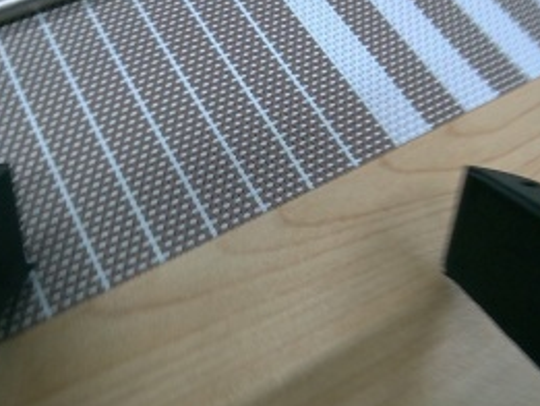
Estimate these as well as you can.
If you stretched a string from point (278, 299) straight to point (210, 214), how long would it be? In millimeters, please. Leave out the unit.
24

What is the true 3D distance from point (187, 301) to point (232, 77)? In millimeters, please. Leave out the unit.
58

Point (187, 301) — depth? In millimeters, please. Leave out the unit.
93

I'm trying to figure out if point (396, 52) or point (274, 280) is closer to the camera. Which?
point (274, 280)

Need to know the nearer one: point (232, 77) or point (96, 322).
point (96, 322)

